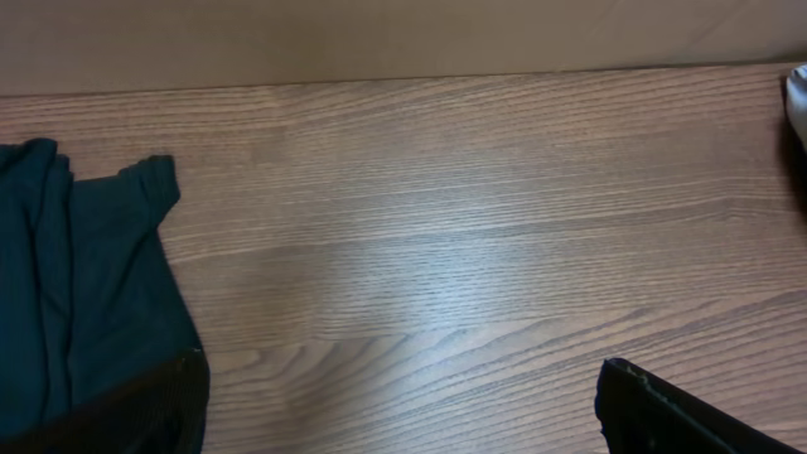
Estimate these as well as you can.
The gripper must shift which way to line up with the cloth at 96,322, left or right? left
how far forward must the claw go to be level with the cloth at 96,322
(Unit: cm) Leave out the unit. 20.1
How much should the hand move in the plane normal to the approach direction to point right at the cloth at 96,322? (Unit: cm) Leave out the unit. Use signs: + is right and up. [-26.0, -15.0]
